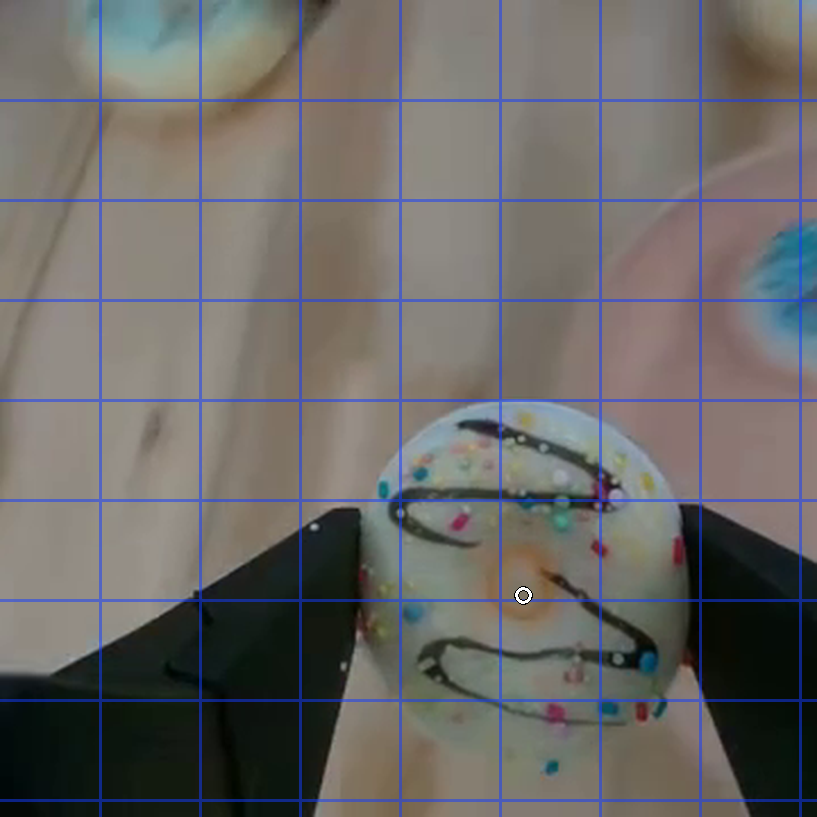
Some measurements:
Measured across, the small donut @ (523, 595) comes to 42 millimeters.
